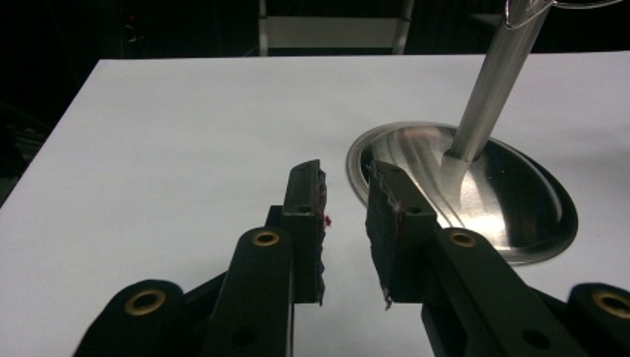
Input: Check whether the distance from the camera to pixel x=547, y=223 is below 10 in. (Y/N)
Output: Y
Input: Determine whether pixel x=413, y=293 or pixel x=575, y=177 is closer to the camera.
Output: pixel x=413, y=293
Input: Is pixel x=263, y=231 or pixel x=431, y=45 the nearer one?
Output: pixel x=263, y=231
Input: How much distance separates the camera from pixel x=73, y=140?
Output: 8.8 in
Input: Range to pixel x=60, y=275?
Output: 5.6 in
